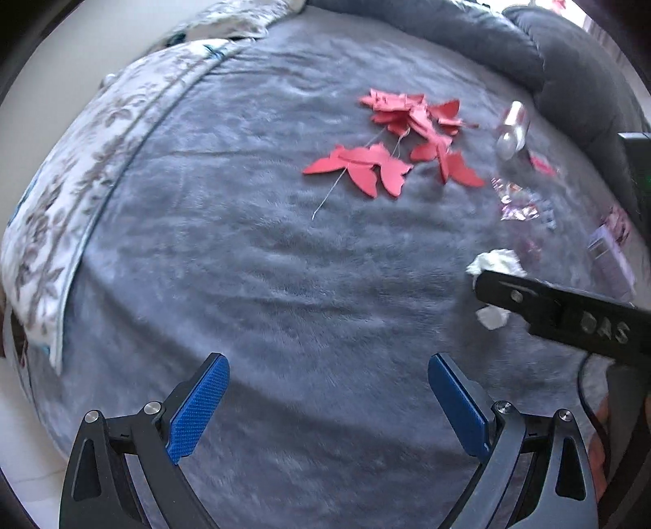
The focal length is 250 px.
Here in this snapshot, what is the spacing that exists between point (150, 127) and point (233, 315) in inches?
12.32

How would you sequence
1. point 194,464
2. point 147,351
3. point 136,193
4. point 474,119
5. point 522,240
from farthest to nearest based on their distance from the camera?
point 474,119 > point 136,193 > point 522,240 > point 147,351 > point 194,464

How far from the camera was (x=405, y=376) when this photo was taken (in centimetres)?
15.4

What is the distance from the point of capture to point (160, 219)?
0.647 ft

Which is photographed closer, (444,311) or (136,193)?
(444,311)

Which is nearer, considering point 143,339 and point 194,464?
point 194,464

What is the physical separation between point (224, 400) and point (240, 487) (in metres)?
0.07

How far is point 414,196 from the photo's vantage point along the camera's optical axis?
7.83 inches

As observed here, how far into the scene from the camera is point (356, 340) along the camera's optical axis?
0.533 ft

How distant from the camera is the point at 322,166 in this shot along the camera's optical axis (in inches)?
8.23

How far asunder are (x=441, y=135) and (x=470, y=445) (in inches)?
11.33

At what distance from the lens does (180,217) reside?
19.7 cm

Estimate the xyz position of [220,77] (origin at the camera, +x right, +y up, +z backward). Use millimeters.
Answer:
(-182, 350, -295)

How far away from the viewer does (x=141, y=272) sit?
180 mm

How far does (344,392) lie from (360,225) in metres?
0.12

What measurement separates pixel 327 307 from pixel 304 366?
4.2 centimetres

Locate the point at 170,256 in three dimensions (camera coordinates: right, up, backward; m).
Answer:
(-0.133, 0.021, -0.184)

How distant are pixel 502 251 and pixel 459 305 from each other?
0.06 m

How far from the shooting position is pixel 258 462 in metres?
0.14

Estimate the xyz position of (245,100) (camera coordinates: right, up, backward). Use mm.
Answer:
(-110, 244, -260)

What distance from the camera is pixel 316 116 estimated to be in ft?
0.79

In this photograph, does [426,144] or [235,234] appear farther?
[426,144]

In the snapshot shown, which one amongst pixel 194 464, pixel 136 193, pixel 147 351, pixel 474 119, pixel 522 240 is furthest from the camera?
pixel 474 119
